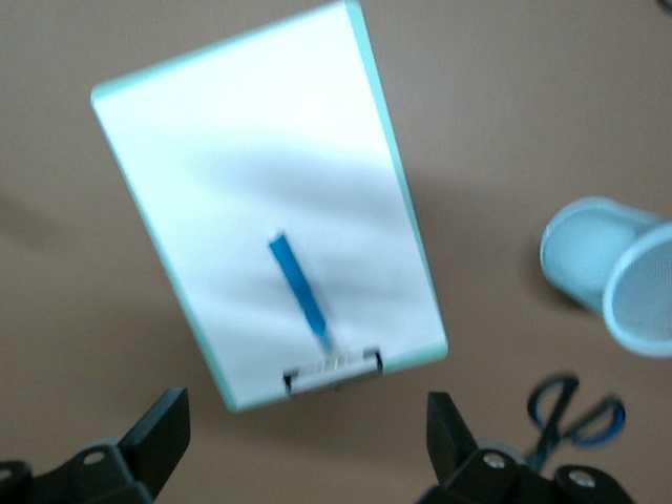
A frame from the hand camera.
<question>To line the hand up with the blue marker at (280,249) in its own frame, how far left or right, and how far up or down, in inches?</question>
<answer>The sideways and vertical offset from the gripper's axis to the blue marker at (280,249) is 1.4 in left and 1.7 in up.</answer>
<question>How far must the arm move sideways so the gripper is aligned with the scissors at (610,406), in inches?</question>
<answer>11.1 in right to line up with the scissors at (610,406).</answer>
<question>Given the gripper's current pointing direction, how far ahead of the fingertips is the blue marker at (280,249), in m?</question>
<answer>The blue marker at (280,249): 0.189 m.</answer>
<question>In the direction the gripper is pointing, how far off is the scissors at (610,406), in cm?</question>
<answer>Roughly 21.9 cm ahead of the tips.</answer>
